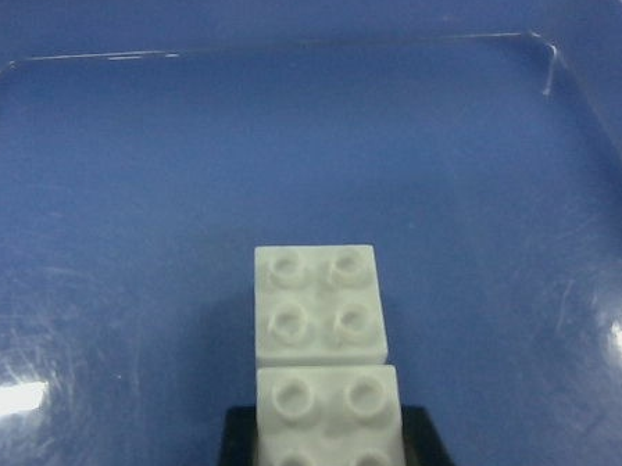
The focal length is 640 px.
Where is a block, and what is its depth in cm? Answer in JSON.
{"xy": [318, 301], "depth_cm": 15.9}
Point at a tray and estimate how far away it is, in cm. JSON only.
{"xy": [83, 131], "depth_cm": 22.1}
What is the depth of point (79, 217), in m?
0.20
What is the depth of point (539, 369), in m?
0.17
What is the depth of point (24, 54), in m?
0.24
